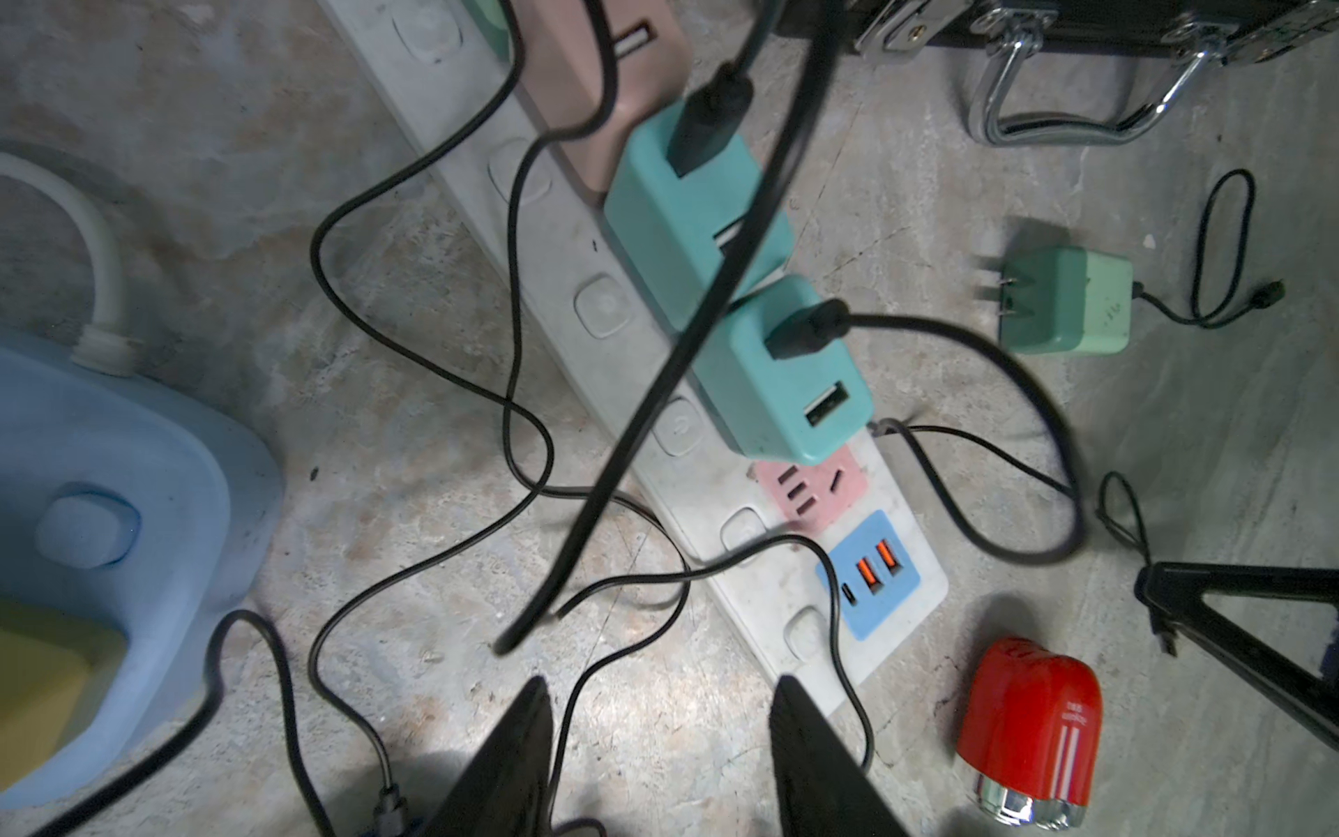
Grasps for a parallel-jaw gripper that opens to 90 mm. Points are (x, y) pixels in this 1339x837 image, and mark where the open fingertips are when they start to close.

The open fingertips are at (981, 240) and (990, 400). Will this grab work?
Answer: No

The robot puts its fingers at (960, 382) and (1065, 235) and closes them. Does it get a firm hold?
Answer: No

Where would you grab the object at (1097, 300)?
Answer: [[1034, 403], [1045, 216]]

